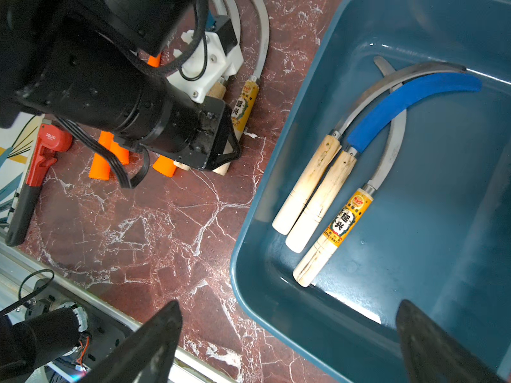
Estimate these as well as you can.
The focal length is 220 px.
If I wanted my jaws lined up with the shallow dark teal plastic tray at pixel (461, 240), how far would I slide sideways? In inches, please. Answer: 7.7 inches to the right.
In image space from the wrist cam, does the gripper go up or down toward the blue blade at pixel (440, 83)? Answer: Up.
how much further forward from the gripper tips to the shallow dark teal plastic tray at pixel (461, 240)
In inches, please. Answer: Roughly 5.1 inches.
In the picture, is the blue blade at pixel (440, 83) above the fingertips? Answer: Yes.
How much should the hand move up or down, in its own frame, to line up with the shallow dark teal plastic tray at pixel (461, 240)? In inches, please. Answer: 2.7 inches down.
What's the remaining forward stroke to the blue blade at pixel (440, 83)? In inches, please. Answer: Roughly 8.4 inches.
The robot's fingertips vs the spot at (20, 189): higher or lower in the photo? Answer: Lower.
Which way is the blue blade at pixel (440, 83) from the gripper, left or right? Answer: Right.
